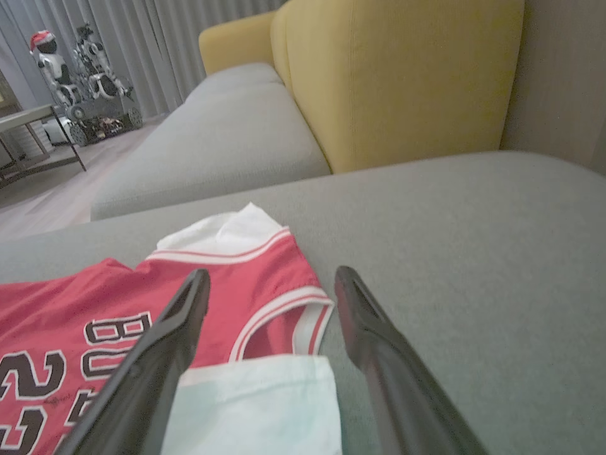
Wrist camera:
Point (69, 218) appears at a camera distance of 1432 millimeters.
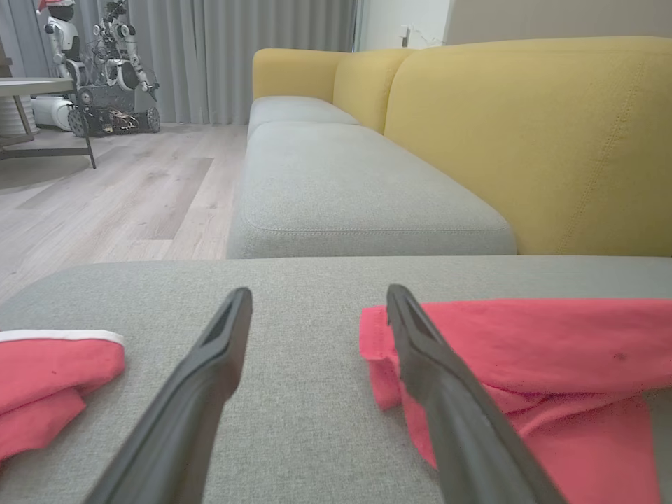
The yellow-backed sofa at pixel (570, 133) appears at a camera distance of 633 millimeters.
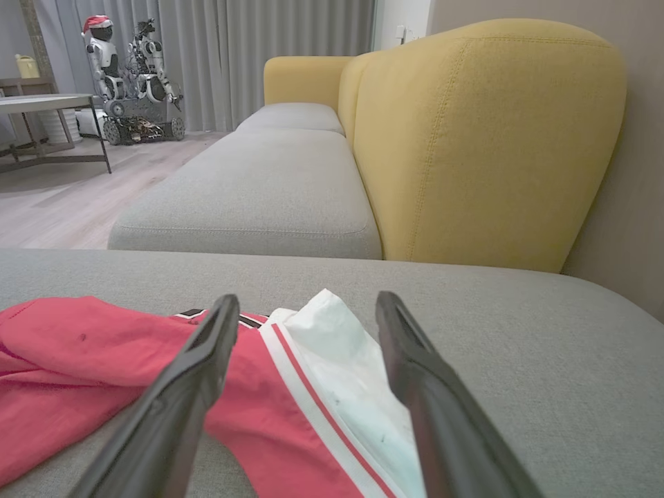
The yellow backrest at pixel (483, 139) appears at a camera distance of 532 millimeters.
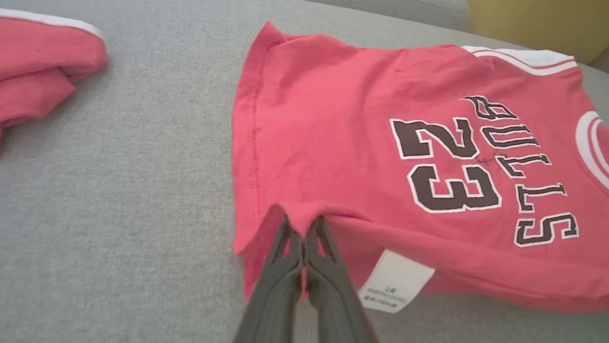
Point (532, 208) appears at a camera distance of 235 millimeters.
